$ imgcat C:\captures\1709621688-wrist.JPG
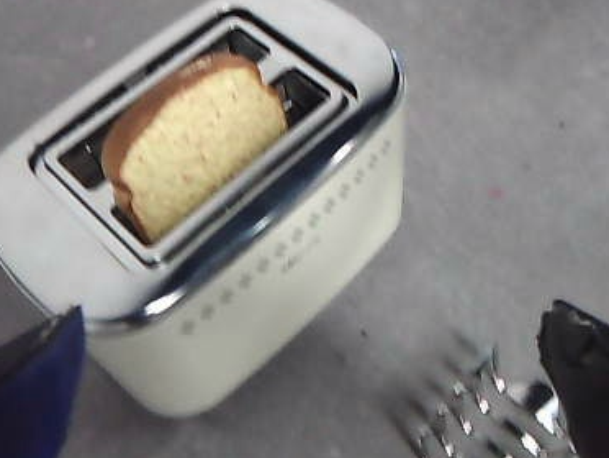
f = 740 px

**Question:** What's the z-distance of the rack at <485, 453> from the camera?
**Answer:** 0.50 metres.

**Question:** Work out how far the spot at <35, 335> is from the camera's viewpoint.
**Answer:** 0.12 metres.

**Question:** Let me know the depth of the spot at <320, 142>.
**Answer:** 0.42 metres.

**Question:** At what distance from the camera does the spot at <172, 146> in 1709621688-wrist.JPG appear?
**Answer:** 0.39 metres.

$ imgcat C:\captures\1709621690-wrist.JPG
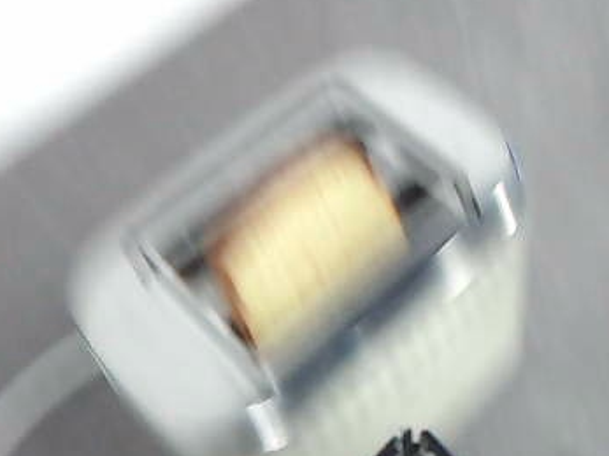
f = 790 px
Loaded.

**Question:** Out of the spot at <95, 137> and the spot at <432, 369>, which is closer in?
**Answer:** The spot at <432, 369>.

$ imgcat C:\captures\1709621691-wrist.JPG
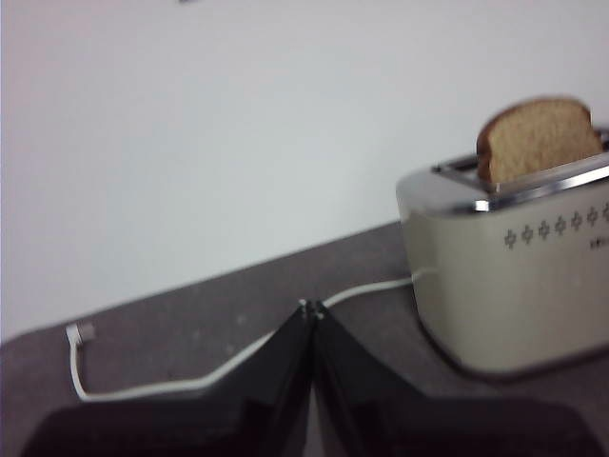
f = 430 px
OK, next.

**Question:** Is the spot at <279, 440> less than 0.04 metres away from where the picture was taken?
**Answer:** No.

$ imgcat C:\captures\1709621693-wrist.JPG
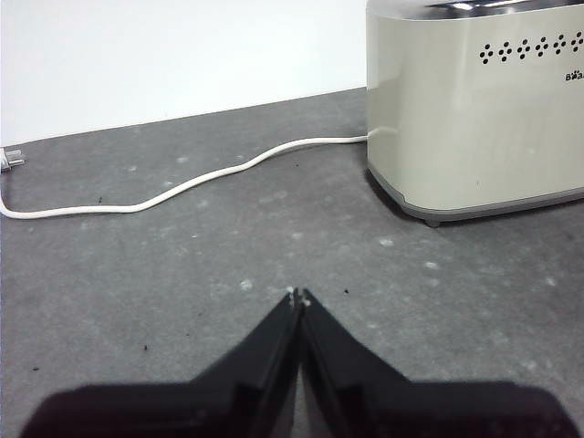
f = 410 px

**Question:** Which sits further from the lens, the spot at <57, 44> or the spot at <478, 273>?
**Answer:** The spot at <57, 44>.

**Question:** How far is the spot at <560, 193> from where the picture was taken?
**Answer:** 0.36 metres.

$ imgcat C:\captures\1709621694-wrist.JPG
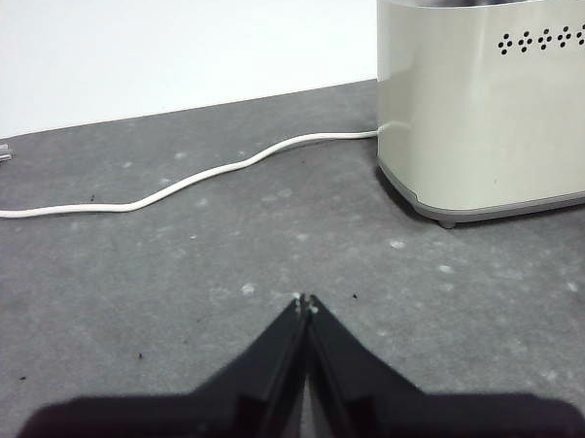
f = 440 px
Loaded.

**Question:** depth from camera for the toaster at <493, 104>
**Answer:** 0.30 metres.

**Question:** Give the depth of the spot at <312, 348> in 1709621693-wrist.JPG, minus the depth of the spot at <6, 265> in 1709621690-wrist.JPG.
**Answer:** -0.64 metres.

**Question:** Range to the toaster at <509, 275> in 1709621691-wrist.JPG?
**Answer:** 0.34 metres.

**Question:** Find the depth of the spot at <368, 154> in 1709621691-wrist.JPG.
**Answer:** 0.80 metres.

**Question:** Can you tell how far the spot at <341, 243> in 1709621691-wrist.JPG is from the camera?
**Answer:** 0.79 metres.

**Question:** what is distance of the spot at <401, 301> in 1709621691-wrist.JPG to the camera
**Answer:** 0.56 metres.

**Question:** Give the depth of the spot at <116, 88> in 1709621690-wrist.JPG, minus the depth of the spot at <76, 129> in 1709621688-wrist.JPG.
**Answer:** 0.40 metres.

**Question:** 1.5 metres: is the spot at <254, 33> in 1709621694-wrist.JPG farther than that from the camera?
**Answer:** No.

